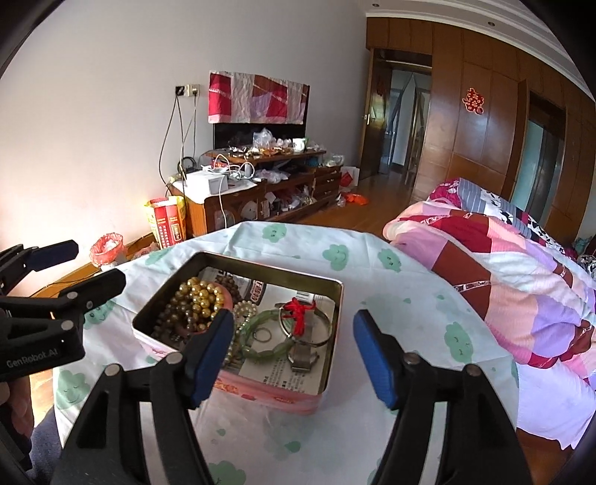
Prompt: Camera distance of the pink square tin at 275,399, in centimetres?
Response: About 16cm

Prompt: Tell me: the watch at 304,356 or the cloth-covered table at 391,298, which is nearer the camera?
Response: The watch

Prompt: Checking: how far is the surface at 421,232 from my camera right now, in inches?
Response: About 23in

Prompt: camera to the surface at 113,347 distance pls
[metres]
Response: About 0.19m

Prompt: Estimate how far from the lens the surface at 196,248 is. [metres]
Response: About 0.36m

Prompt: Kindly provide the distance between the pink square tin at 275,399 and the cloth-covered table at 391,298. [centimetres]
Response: About 22cm

